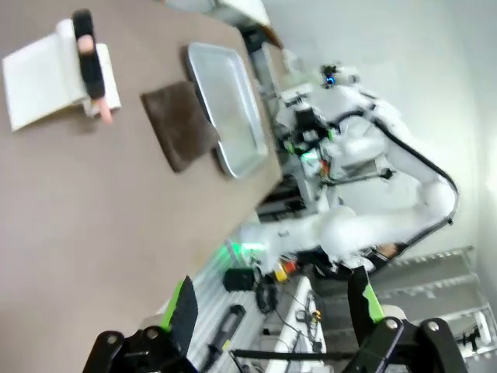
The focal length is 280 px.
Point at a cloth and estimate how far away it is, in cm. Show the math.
Pixel: (182, 132)
Endpoints: (163, 87), (197, 159)
Size in pixels = √((197 - 163)² + (159 - 87)²) = 80 px
Physical size ≈ 16.2 cm
Distance = focal length × physical size / size in pixels = 280 × 16.2 / 80 = 56.7 cm
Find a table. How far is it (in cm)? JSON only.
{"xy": [78, 217], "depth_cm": 32.6}
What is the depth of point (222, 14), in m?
1.181
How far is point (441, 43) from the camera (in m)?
2.473
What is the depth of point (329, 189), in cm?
245.3
